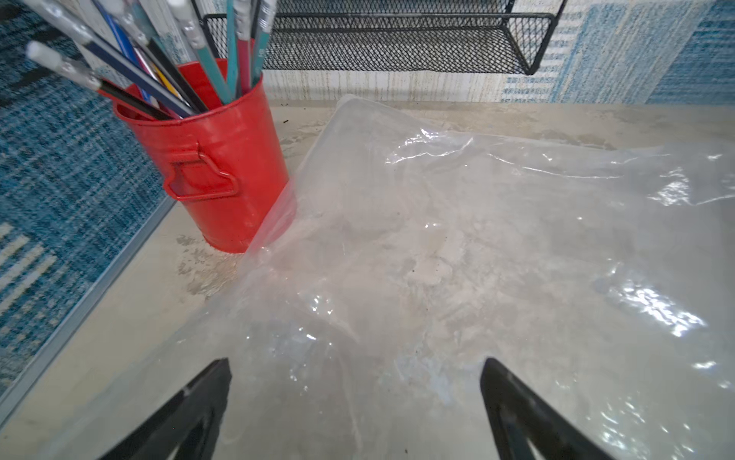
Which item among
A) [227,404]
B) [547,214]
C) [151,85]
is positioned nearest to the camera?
[151,85]

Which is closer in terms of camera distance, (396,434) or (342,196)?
(396,434)

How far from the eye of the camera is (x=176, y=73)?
0.133 meters

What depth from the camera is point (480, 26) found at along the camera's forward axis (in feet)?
0.977

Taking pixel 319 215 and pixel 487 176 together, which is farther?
pixel 487 176

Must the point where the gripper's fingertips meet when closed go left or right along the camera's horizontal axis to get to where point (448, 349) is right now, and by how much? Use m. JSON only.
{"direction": "right", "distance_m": 0.060}

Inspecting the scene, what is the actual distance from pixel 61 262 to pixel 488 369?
0.350 metres

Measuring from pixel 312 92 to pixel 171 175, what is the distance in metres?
0.289

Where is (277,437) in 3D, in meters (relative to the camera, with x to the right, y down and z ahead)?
(-0.043, 0.109, 0.140)

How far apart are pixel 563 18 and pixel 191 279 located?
498 millimetres

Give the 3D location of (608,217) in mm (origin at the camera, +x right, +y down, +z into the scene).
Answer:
(226, -5, 229)

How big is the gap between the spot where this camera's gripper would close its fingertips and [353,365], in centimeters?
7.4

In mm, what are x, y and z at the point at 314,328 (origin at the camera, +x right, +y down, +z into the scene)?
(-28, 67, 177)

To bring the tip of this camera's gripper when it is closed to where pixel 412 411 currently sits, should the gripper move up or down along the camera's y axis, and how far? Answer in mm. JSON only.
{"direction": "down", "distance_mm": 49}

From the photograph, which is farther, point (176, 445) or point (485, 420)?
point (485, 420)

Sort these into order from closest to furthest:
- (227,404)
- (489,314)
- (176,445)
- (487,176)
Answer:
(176,445) → (227,404) → (489,314) → (487,176)

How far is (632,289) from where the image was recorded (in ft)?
0.610

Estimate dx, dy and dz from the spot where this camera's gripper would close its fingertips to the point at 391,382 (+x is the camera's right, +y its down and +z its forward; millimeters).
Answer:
(22, 39, 60)

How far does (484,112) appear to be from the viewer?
1.177 feet

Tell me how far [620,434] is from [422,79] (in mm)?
395

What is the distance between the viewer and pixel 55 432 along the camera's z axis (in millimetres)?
148

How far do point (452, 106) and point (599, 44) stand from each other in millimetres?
191

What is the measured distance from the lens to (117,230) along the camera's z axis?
28.0 centimetres

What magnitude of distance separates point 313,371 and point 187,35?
17.9 centimetres

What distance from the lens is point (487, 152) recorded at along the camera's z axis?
298mm

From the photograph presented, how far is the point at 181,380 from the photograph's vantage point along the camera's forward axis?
0.531ft

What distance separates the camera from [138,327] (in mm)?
186
